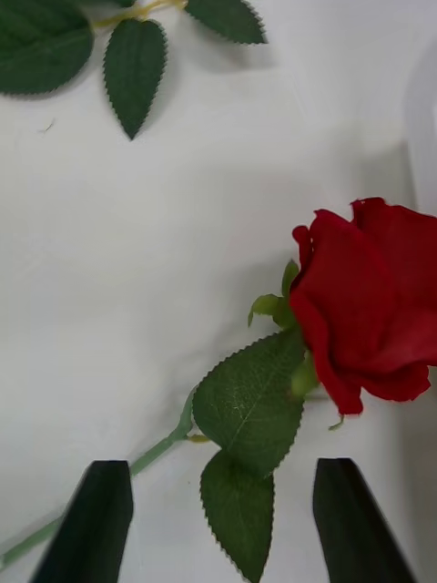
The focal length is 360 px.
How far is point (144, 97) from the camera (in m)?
0.183
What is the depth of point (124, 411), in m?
0.189
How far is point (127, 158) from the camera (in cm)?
18.7
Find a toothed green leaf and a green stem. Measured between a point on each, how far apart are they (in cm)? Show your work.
Toothed green leaf: pixel (134, 59), depth: about 18.1 cm
Green stem: pixel (186, 424), depth: about 19.0 cm
Offset in the image plane: about 19.1 cm
Depth offset = 19.0 - 18.1 = 0.9 cm
Straight-line distance = sqrt(offset in the image plane^2 + depth offset^2) = sqrt(19.1^2 + 0.9^2) = 19.1 cm
